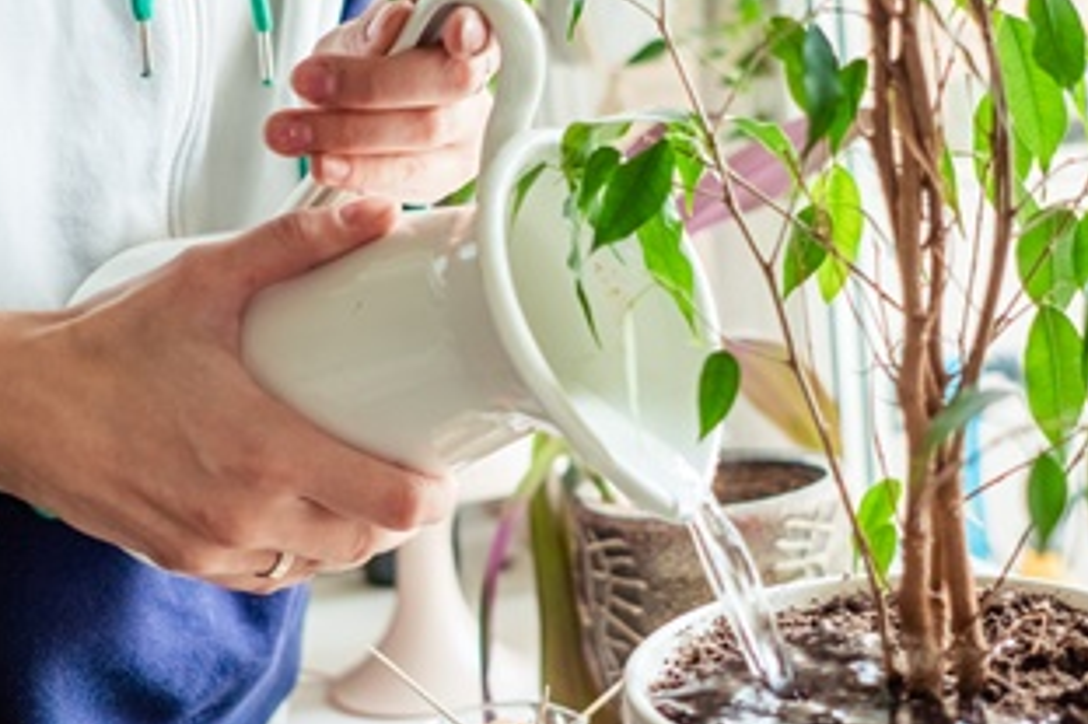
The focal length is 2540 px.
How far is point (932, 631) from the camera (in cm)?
91.0
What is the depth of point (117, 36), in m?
1.151
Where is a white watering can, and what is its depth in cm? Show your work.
Pixel: (484, 313)
Edge pixels: (155, 243), (715, 438)
Span in the image = √((715 - 155)² + (438 - 243)²) = 593 px
True span ≈ 21.4 cm
Distance from the camera = focal length × true span / span in the image = 2540 × 21.4 / 593 = 91.7 cm
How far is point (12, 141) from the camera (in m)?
1.116
